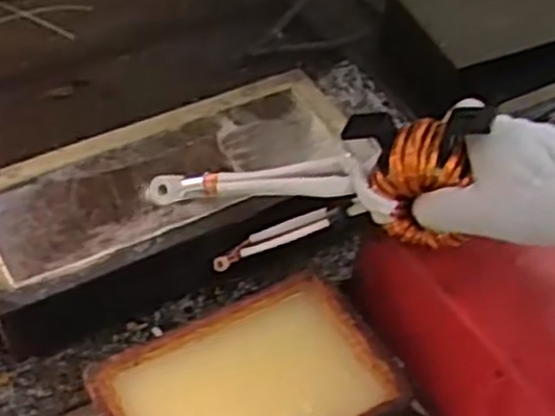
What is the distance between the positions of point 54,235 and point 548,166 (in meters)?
0.365

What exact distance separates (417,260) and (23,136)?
0.451 m

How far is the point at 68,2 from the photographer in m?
0.986

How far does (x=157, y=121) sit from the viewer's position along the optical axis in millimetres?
728

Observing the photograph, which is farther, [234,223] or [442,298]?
[234,223]

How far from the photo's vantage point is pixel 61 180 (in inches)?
26.08

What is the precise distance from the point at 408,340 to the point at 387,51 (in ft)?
1.371

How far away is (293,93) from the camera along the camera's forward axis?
758 millimetres

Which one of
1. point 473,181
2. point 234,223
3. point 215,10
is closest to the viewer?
point 473,181

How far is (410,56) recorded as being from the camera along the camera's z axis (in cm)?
88.7

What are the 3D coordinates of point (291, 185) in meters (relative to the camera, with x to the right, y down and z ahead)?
(0.011, -0.017, 0.614)

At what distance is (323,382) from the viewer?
591mm

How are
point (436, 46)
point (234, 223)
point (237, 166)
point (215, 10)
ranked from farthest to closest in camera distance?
point (215, 10)
point (436, 46)
point (237, 166)
point (234, 223)

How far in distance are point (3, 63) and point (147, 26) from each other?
6.54 inches

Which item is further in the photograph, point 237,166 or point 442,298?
point 237,166

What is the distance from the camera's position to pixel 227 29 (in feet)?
3.004

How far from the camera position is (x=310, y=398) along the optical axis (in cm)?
59.3

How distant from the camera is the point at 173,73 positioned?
2.861ft

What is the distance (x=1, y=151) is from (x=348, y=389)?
444 millimetres

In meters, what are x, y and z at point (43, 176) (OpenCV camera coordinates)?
(-0.194, -0.026, 0.664)

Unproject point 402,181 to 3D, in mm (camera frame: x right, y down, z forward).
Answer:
(84, -17, 547)

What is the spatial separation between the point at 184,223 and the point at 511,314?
0.258m
